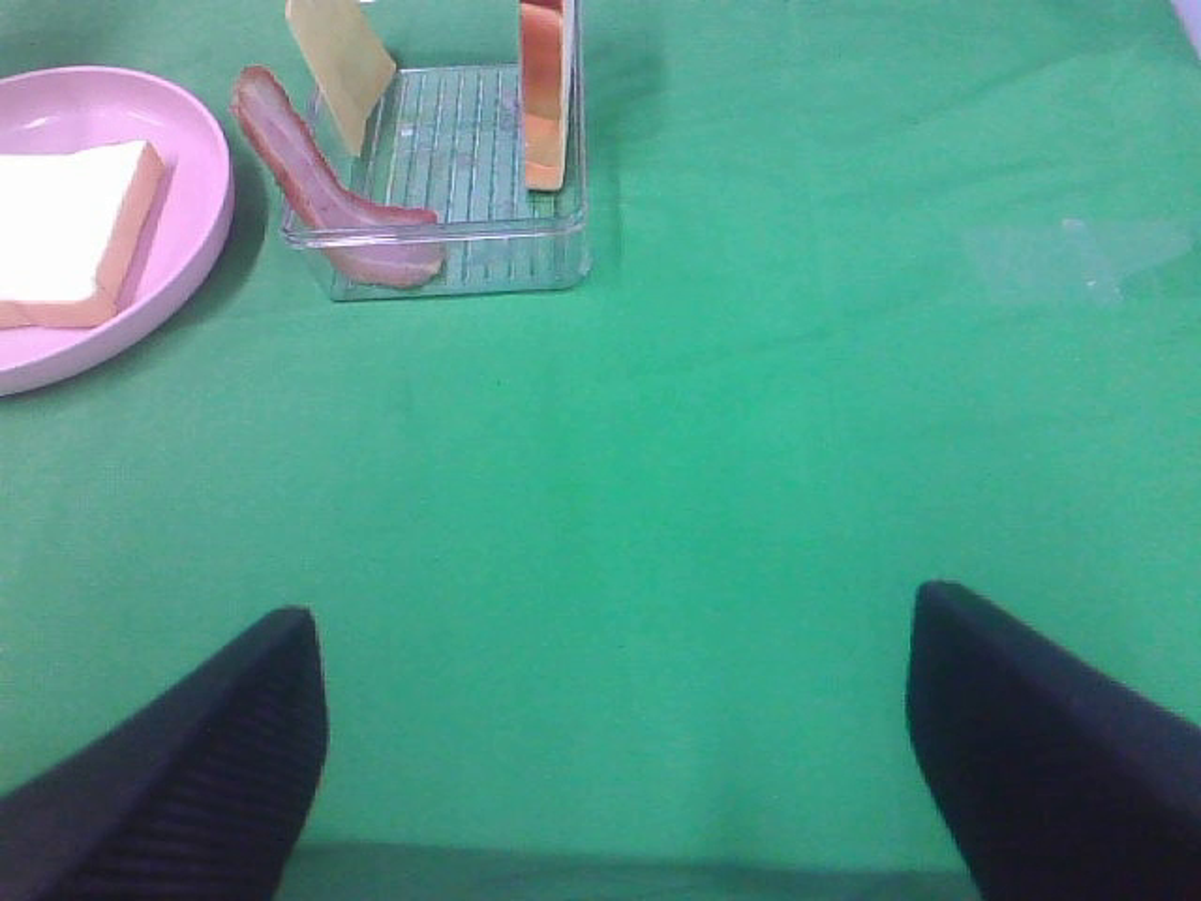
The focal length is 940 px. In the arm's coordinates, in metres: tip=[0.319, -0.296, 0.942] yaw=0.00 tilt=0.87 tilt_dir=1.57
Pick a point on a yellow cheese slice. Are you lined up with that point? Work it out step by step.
Yellow cheese slice: pixel (351, 66)
Spot straight below the gripper: (582, 825)
Error right in the image ≈ -0.119 m
Error up in the image ≈ 0.355 m
Image right, in the arm's axes = (cos(yaw), sin(yaw)) = (cos(0.00), sin(0.00)) = (1.000, 0.000)
Image up, in the arm's axes = (-sin(yaw), cos(yaw)) = (0.000, 1.000)
Move = error right · image right + error up · image up = -0.119 · (1.000, 0.000) + 0.355 · (0.000, 1.000) = (-0.119, 0.355) m
New position = tip + move = (0.319, -0.296) + (-0.119, 0.355) = (0.200, 0.059) m
Length of the move = √((-0.119)² + 0.355²) = 0.374 m
Lined up (within 0.02 m)? 0.374 ≥ 0.02, so no
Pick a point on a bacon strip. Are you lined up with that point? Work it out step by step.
Bacon strip: pixel (282, 139)
Spot straight below the gripper: (582, 825)
Error right in the image ≈ -0.126 m
Error up in the image ≈ 0.259 m
Image right, in the arm's axes = (cos(yaw), sin(yaw)) = (cos(0.00), sin(0.00)) = (1.000, 0.000)
Image up, in the arm's axes = (-sin(yaw), cos(yaw)) = (0.000, 1.000)
Move = error right · image right + error up · image up = -0.126 · (1.000, 0.000) + 0.259 · (0.000, 1.000) = (-0.126, 0.259) m
New position = tip + move = (0.319, -0.296) + (-0.126, 0.259) = (0.193, -0.037) m
Length of the move = √((-0.126)² + 0.259²) = 0.288 m
Lined up (within 0.02 m)? 0.288 ≥ 0.02, so no
